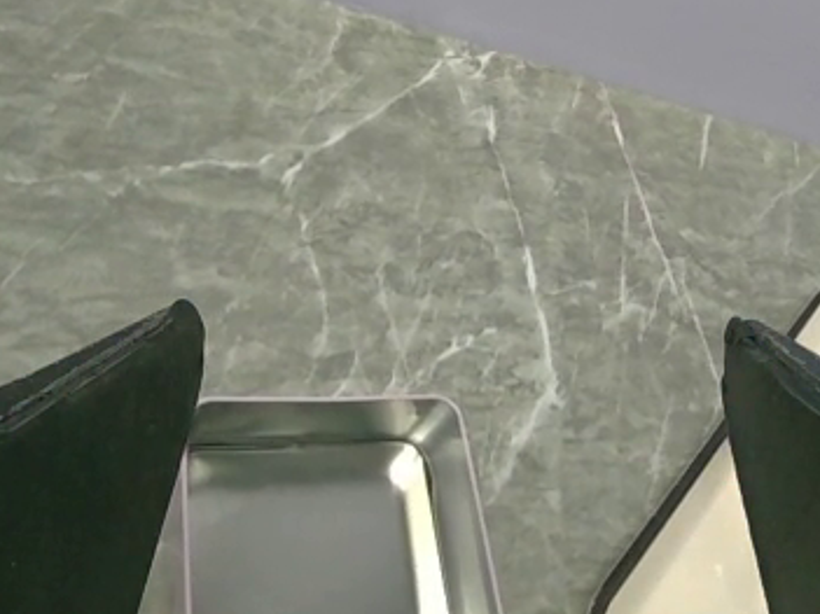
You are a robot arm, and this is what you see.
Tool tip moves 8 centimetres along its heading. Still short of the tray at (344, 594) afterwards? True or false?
False.
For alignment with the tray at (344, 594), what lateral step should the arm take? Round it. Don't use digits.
Six centimetres to the left.
